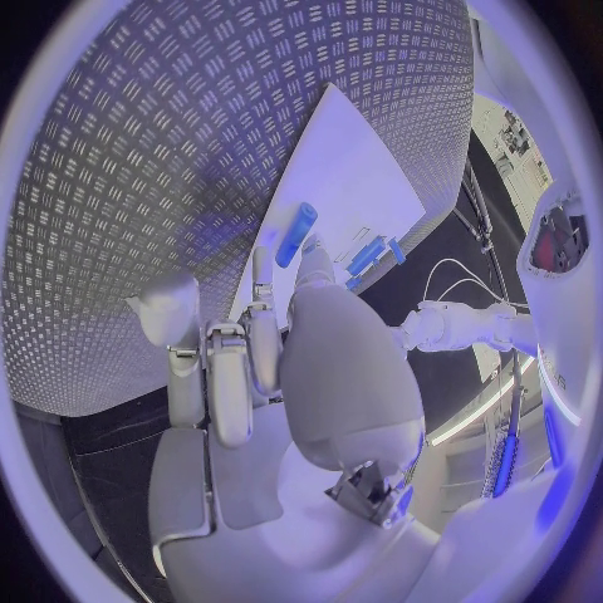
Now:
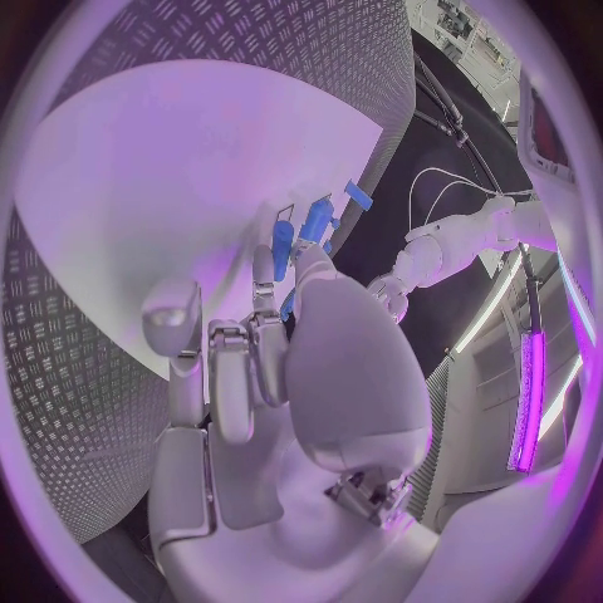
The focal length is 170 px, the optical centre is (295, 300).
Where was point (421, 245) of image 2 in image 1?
[429, 314]
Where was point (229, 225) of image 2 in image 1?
[340, 218]
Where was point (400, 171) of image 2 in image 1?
[428, 252]
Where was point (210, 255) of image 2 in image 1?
[325, 227]
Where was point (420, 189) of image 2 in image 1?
[440, 272]
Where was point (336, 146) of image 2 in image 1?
[396, 210]
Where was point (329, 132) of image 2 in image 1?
[397, 200]
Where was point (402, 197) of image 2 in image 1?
[423, 275]
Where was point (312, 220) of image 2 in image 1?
[373, 246]
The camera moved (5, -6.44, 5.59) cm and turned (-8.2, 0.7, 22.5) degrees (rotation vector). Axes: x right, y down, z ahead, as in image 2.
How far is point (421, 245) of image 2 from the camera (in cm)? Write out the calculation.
Match in image 1: (429, 314)
Lens distortion: too large to triangulate
Depth ≈ 30.7 cm
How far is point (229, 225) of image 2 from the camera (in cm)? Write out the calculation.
Match in image 1: (340, 218)
Lens distortion: too large to triangulate
Depth ≈ 9.3 cm
